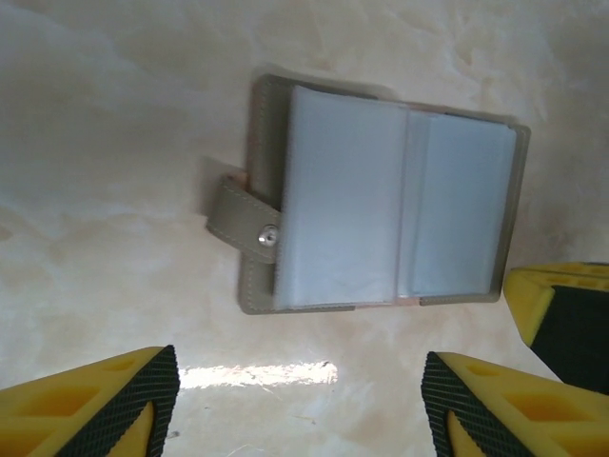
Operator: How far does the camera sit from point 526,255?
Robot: About 0.238 m
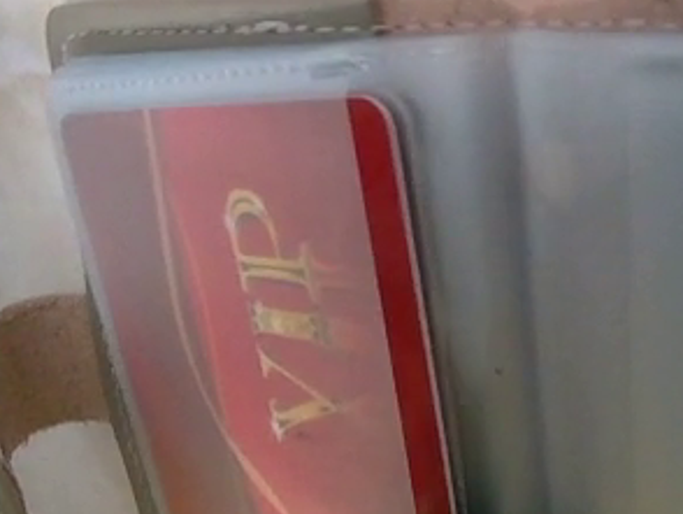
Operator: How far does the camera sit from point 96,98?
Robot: About 0.107 m
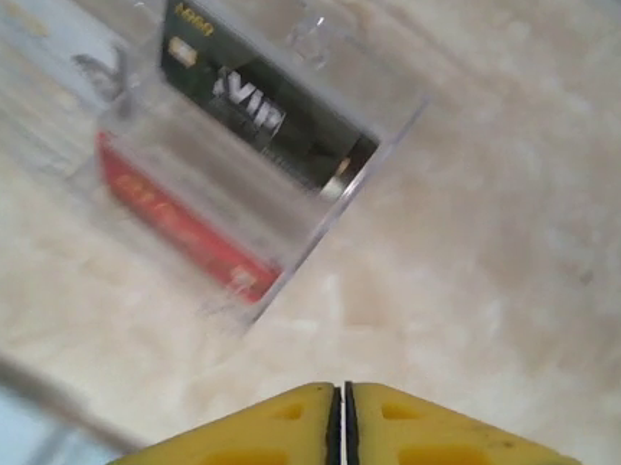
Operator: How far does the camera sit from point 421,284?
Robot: About 0.289 m
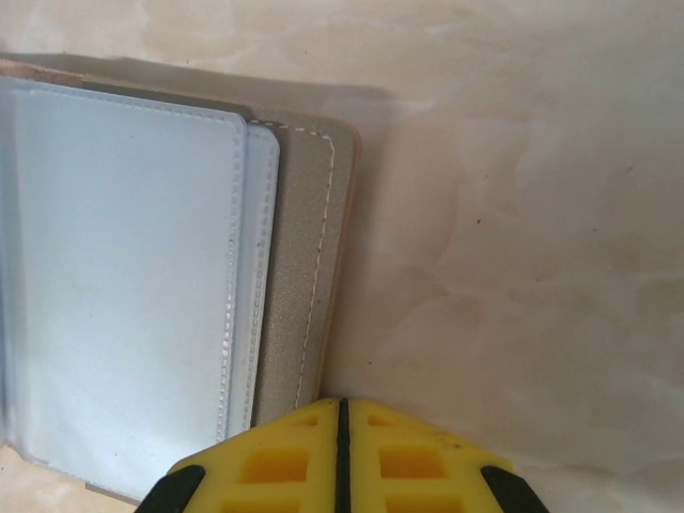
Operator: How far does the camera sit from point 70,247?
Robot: About 0.093 m
